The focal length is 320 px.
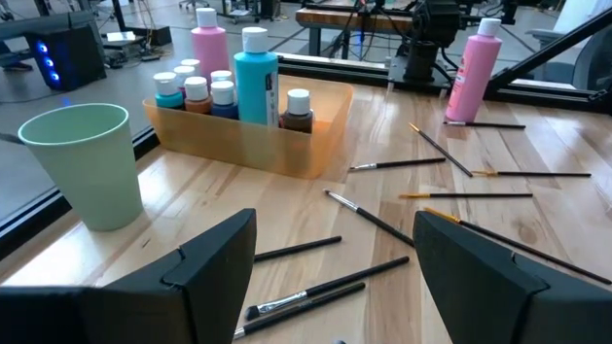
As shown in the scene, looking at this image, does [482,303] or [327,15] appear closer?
[482,303]

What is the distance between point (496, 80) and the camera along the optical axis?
0.625 meters

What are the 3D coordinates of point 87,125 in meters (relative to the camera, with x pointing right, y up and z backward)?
(-0.213, 0.045, -0.305)

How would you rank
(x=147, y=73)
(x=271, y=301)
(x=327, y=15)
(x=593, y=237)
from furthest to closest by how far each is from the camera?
(x=147, y=73)
(x=327, y=15)
(x=593, y=237)
(x=271, y=301)

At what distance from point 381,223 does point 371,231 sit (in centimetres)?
1.4

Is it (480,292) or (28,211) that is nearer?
(480,292)

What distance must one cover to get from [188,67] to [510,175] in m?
0.456

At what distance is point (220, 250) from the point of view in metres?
0.075

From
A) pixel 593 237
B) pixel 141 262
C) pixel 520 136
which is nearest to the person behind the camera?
pixel 141 262

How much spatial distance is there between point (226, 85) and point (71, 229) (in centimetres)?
22.2

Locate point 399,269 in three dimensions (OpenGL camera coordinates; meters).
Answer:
(0.084, -0.088, -0.280)

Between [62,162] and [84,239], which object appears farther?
[84,239]

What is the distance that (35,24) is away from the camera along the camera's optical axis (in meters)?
2.549

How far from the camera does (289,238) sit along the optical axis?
309mm

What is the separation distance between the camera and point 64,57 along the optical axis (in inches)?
104.05

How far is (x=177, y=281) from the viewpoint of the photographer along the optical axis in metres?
0.061

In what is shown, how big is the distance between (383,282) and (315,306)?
6.4 centimetres

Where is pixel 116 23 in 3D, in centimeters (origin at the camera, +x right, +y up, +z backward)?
(-223.9, 175.0, -371.7)

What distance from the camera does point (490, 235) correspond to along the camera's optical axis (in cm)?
31.8

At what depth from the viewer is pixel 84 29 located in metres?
2.760

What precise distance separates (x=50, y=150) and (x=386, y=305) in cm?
29.3

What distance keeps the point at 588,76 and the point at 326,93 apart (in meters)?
1.955

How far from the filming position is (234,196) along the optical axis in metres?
0.362
